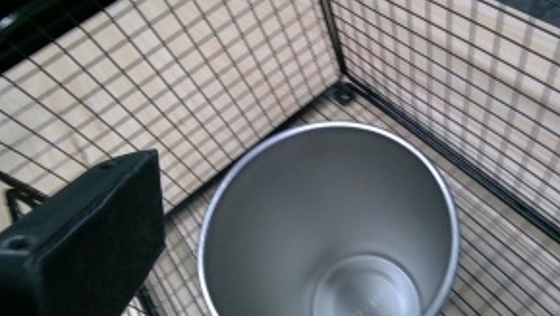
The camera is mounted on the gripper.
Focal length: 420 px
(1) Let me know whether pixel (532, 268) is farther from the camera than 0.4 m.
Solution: No
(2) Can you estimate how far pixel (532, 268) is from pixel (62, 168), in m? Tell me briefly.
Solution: My estimate is 0.354 m.
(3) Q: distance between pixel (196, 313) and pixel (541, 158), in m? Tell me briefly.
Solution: The distance is about 0.231 m.
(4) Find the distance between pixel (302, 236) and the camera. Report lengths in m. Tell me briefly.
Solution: The camera is 0.209 m from pixel (302, 236).
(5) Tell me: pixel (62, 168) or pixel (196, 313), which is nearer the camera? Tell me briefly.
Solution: Should be pixel (196, 313).
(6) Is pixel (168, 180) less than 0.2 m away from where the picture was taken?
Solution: No
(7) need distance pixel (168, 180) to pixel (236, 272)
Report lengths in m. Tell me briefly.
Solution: Close to 0.182 m.
